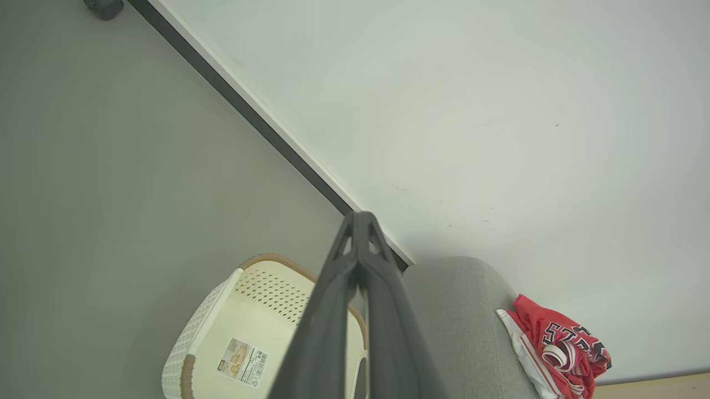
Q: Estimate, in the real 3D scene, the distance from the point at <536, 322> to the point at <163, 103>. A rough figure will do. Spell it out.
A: thirty-four inches
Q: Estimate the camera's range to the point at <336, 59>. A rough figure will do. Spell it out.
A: twenty-two inches
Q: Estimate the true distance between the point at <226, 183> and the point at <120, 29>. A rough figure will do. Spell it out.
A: fourteen inches
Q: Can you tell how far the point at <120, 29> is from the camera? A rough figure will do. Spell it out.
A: twenty inches
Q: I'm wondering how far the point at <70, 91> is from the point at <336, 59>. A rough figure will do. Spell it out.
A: nineteen inches
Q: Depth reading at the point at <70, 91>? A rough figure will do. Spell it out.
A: sixteen inches
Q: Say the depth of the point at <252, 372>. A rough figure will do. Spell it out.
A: nineteen inches
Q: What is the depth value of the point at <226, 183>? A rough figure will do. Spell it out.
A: twenty-three inches
